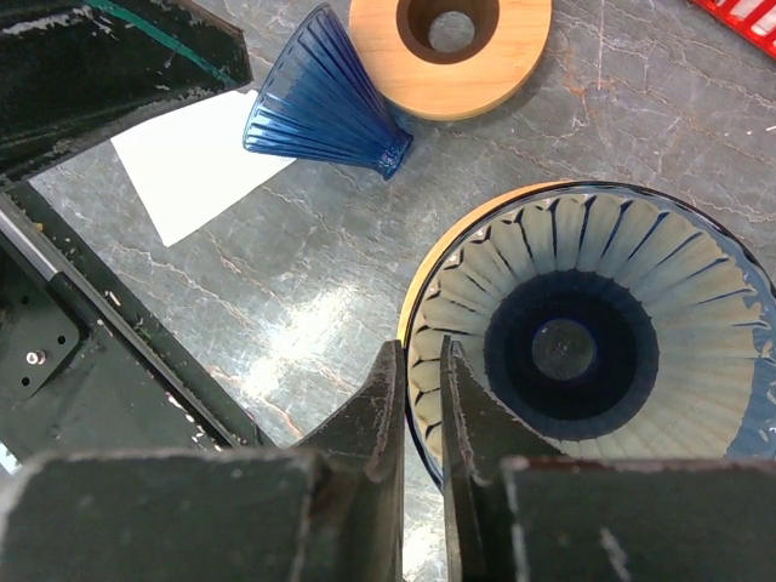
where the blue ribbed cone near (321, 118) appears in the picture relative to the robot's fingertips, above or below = above
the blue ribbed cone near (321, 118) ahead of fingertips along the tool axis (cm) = 17.7
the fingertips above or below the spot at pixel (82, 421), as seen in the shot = above
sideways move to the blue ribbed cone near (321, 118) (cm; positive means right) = -5.8
